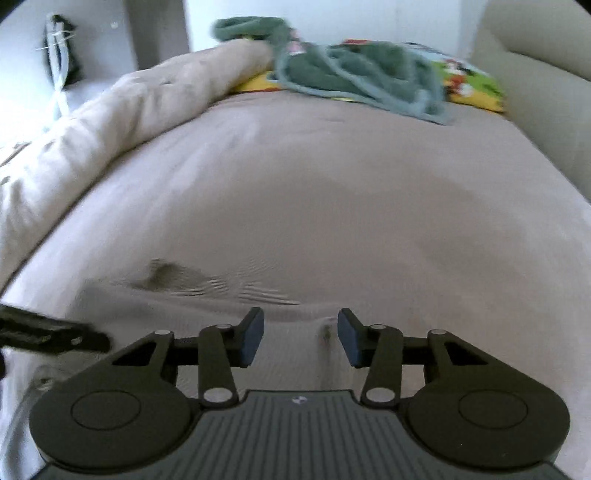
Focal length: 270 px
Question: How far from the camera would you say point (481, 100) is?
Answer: The distance between the lens and point (481, 100) is 0.661 m.

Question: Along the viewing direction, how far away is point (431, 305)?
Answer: The depth of point (431, 305) is 0.227 m.

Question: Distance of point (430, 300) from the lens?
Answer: Point (430, 300) has a depth from the camera of 0.230 m.

